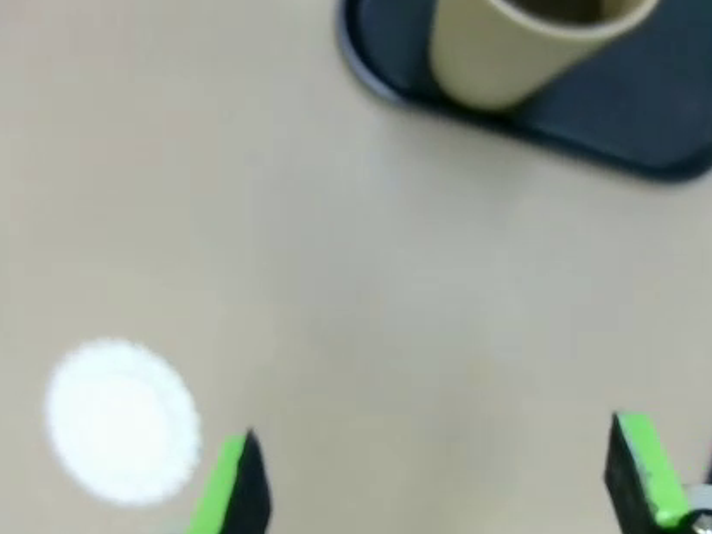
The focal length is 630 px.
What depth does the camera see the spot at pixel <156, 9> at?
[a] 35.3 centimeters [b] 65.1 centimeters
a
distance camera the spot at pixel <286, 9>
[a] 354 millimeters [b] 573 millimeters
a
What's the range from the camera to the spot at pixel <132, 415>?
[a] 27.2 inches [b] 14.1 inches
b
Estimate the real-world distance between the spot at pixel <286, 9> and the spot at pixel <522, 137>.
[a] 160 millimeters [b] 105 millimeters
a
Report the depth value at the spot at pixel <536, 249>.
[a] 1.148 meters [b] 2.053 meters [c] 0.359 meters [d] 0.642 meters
c
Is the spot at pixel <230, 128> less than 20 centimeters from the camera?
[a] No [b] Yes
a
